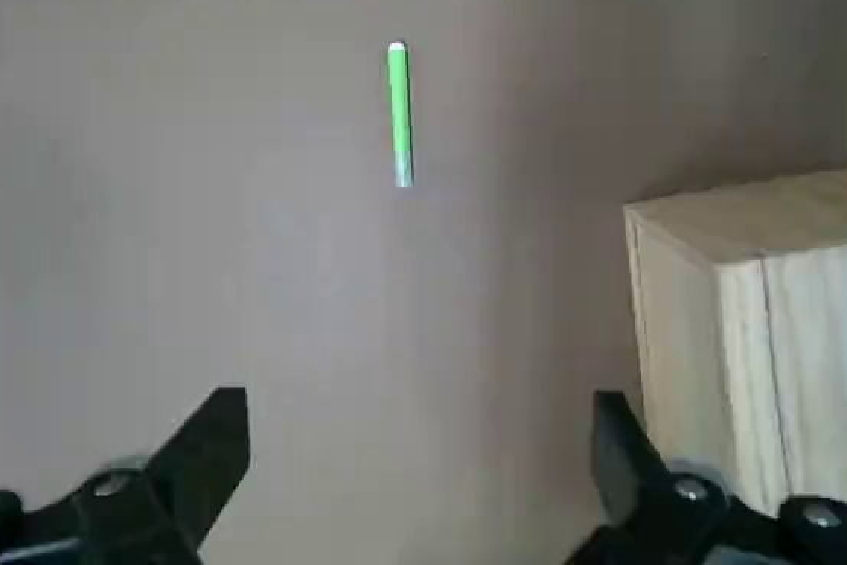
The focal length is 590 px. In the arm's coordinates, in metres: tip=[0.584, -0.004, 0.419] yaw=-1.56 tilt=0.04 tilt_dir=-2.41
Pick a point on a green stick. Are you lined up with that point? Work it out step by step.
Green stick: at (399, 114)
Going straight down, the gripper lands at: (441, 192)
Error right in the image ≈ -0.038 m
Error up in the image ≈ 0.073 m
Image right, in the arm's axes = (cos(yaw), sin(yaw)) = (cos(-1.56), sin(-1.56)) = (0.011, -1.000)
Image up, in the arm's axes = (-sin(yaw), cos(yaw)) = (1.000, 0.011)
Move = error right * image right + error up * image up = -0.038 * (0.011, -1.000) + 0.073 * (1.000, 0.011) = (0.073, 0.039) m
Target = tip + move = (0.584, -0.004) + (0.073, 0.039) = (0.657, 0.035) m
Distance to move = sqrt(0.073^2 + 0.039^2) = 0.083 m
Lined up (within 0.02 m)? 0.083 >= 0.02, so no
